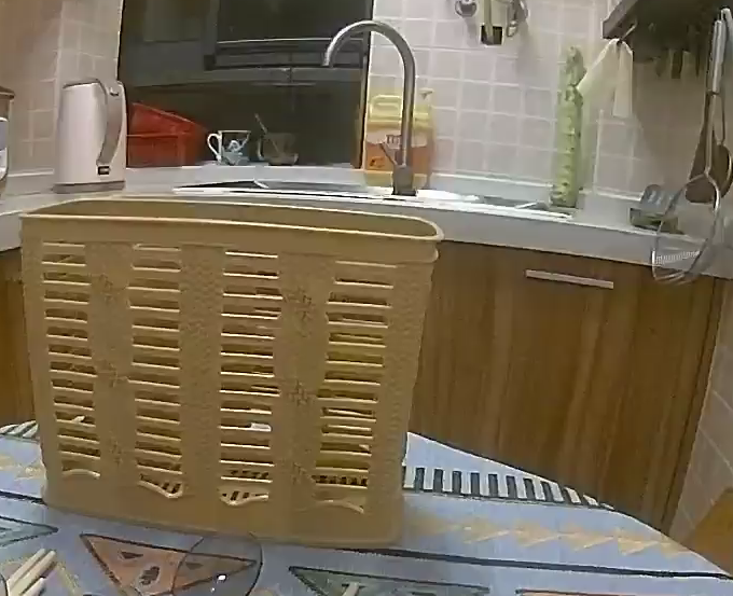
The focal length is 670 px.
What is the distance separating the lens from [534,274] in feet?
3.397

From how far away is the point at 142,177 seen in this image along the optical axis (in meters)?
1.505

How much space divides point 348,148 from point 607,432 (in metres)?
0.973

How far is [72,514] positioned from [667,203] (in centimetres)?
104.4

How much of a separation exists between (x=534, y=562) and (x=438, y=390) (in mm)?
813

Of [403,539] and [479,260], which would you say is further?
[479,260]

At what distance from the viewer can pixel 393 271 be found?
264 mm

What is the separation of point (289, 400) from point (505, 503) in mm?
143

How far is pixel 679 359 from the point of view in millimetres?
1020

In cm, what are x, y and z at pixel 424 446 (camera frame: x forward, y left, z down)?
(40.7, -3.6, 9.3)

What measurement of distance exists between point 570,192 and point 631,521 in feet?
4.096

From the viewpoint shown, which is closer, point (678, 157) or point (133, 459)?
point (133, 459)

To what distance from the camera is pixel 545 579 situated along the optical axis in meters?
0.277

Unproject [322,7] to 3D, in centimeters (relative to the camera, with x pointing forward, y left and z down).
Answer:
(162.9, 11.9, -77.2)

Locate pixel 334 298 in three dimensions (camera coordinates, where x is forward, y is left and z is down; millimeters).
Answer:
(268, 13, 0)

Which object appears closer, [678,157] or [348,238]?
[348,238]

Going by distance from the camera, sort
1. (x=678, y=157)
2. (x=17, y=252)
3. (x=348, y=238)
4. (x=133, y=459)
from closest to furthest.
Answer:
(x=348, y=238) < (x=133, y=459) < (x=17, y=252) < (x=678, y=157)

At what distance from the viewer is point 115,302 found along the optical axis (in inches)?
10.64

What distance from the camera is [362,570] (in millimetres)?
275

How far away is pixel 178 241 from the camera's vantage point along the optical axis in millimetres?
262

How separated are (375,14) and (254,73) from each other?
1.131 feet

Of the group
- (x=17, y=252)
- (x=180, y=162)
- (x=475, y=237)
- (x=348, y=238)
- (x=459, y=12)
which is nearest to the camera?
(x=348, y=238)

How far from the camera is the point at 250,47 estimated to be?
1667mm
